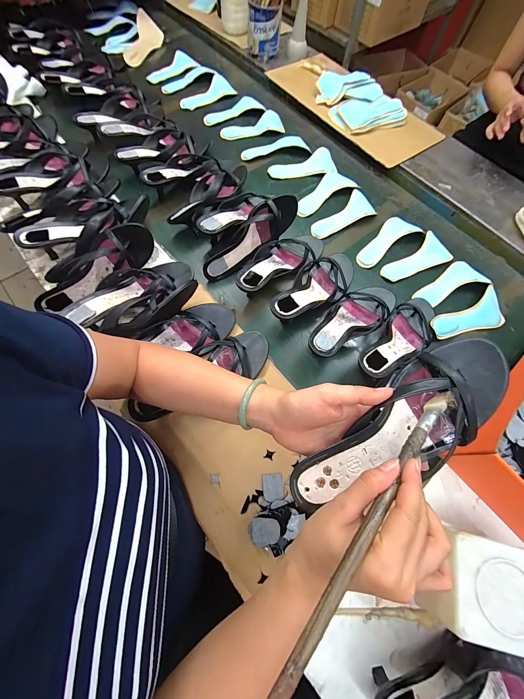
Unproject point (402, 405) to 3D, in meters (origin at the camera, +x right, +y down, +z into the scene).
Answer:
(0.150, 0.060, 0.297)

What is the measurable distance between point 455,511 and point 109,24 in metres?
1.749

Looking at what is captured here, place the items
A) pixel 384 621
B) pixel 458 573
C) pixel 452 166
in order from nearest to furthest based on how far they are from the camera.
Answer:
pixel 458 573, pixel 384 621, pixel 452 166

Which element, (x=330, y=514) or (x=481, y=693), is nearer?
(x=330, y=514)

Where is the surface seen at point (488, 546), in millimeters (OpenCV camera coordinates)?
(255, 222, 313)

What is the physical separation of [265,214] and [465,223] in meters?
0.530

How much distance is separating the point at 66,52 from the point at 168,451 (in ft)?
3.873

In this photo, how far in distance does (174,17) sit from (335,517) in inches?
64.81

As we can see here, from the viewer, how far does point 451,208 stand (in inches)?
27.75

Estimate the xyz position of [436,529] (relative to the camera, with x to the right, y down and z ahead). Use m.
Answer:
(0.133, 0.138, 0.213)

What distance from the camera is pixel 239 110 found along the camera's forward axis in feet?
2.692

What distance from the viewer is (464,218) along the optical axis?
2.288 ft

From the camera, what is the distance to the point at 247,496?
1.383 feet

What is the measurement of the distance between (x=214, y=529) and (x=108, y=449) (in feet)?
0.869

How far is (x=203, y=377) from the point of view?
32.9cm

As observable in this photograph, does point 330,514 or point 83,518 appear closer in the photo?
point 83,518

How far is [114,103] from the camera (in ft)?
2.436

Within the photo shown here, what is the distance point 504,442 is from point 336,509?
355mm

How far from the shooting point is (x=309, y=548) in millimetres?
224

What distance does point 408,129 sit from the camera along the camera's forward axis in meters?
0.795

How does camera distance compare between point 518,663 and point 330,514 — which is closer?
point 330,514

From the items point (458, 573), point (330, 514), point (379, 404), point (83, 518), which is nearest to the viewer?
point (83, 518)

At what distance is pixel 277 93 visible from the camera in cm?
87.9
